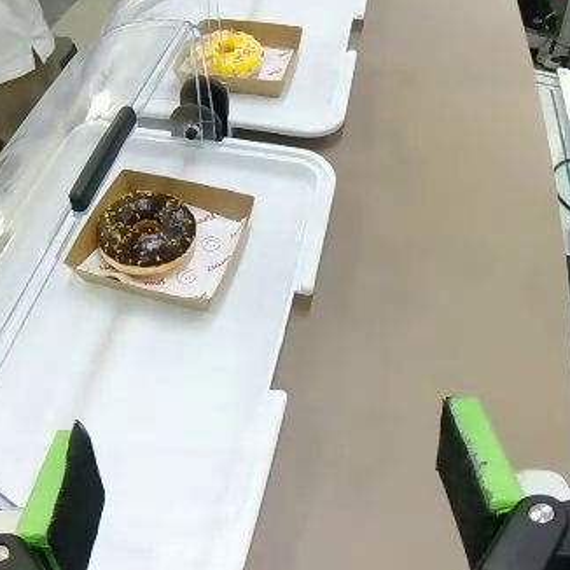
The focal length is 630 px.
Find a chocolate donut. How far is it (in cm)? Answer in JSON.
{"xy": [147, 229], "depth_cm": 57.8}
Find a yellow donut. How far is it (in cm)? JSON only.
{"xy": [229, 51], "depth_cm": 78.0}
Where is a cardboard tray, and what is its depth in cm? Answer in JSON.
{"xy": [229, 203], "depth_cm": 61.0}
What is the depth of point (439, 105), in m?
0.738
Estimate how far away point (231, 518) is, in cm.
41.5
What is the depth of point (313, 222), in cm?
59.1
